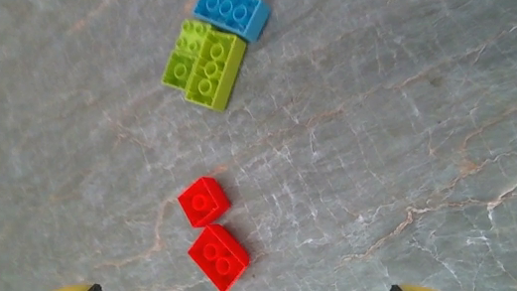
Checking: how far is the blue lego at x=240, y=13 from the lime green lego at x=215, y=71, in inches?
roughly 2.1 in
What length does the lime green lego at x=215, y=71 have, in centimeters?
Probably 6.5 cm.
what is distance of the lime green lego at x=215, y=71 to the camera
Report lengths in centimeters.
33.2 cm from the camera.
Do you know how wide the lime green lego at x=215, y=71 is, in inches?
My estimate is 1.5 in.
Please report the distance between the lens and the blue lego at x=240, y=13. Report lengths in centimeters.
33.1 cm, roughly.
